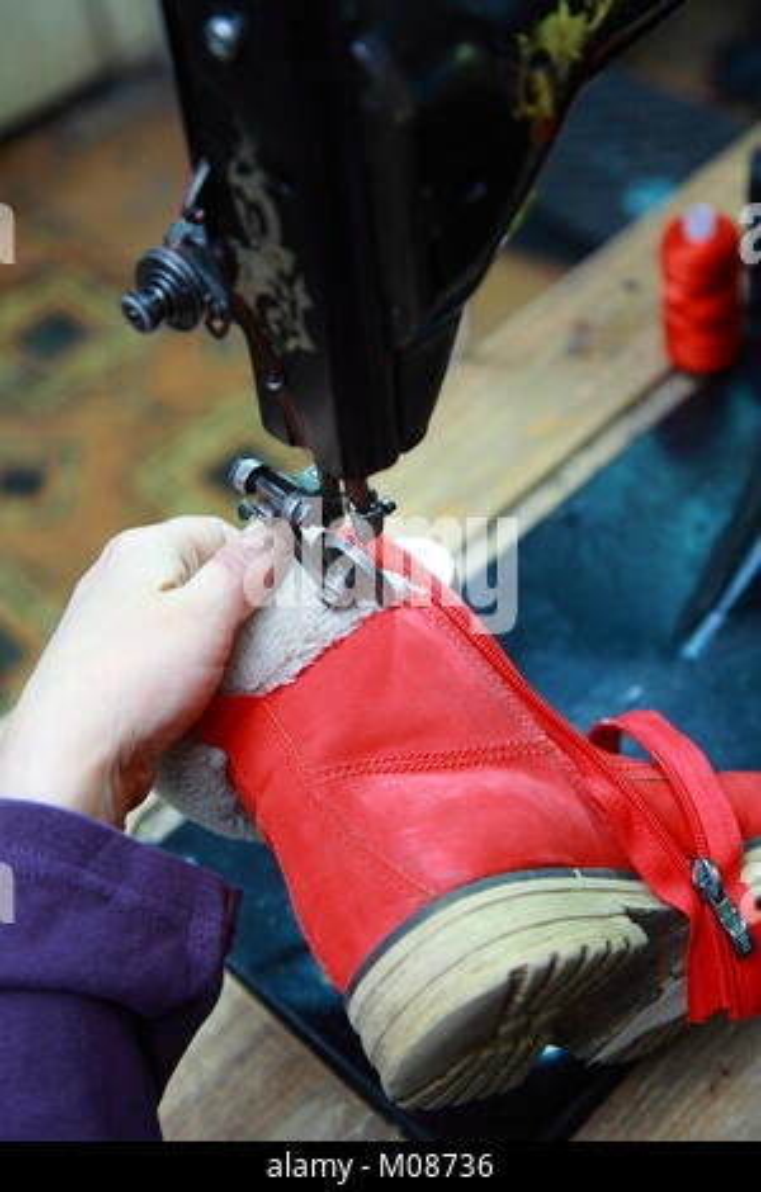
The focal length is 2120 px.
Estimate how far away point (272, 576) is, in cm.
71.9
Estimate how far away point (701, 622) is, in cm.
90.0
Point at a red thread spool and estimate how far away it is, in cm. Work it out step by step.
Pixel: (701, 290)
Edges: (701, 206), (703, 371)
Apparent size = sqrt((703 - 701)**2 + (371 - 206)**2) = 165 px
Real size ~ 7.6 cm
Distance = focal length * real size / apparent size = 2120 * 7.6 / 165 = 97.6 cm
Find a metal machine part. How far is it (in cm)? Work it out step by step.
Pixel: (318, 531)
Edges: (237, 460), (394, 597)
Apparent size = sqrt((394 - 237)**2 + (597 - 460)**2) = 208 px
Real size ~ 6.8 cm
Distance = focal length * real size / apparent size = 2120 * 6.8 / 208 = 69.3 cm
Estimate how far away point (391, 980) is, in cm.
65.1
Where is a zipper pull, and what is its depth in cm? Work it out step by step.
Pixel: (721, 904)
Edges: (696, 858), (749, 954)
Apparent size = sqrt((749 - 696)**2 + (954 - 858)**2) = 110 px
Real size ~ 3.7 cm
Distance = focal length * real size / apparent size = 2120 * 3.7 / 110 = 71.3 cm
